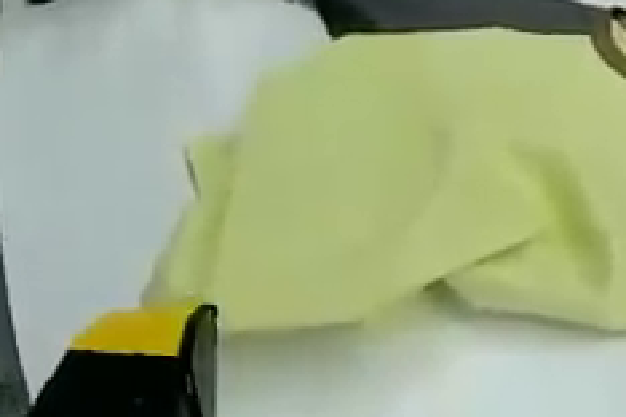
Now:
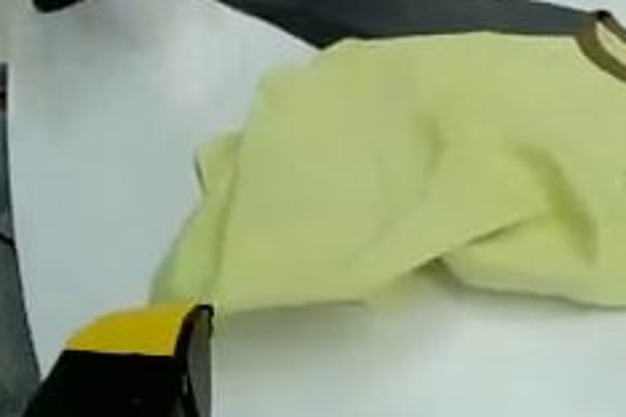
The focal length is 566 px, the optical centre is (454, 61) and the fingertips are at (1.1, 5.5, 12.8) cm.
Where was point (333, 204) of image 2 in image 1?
[332, 215]
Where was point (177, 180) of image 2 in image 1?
[168, 179]
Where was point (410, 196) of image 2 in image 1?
[414, 207]
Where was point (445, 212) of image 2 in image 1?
[450, 225]
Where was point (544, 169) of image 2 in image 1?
[555, 181]
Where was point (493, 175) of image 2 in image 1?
[502, 185]
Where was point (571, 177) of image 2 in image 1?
[583, 190]
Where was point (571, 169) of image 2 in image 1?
[583, 181]
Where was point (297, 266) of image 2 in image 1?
[293, 285]
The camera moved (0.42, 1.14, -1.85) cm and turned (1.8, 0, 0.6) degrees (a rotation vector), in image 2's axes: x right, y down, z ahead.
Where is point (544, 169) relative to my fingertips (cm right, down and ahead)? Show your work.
In image 1: (555, 181)
Lens distortion: small
Without the rotation = (555, 181) rotated by (-1.8, 0, -0.6) degrees = (557, 199)
Disparity in y = 199 - 169 = 30 px
Pixels from centre = 199 - 61 = 138 px
Depth = (focal length * move down - pixels from centre * move ahead) / disparity = (566 * 1.14 - 138 * (-1.85)) / 30 = (645.24 - (-255.3)) / 30 = 900.54 / 30 = 30.0 cm
Right of the camera: about 4.9 cm
Down from the camera: about 5.9 cm
Offset = (right, down, depth) - fingertips = (4.9, 5.9, 30.0) - (1.1, 5.5, 12.8) = (3.8, 0.4, 17.2) cm
Is that point where the fingertips would close? no
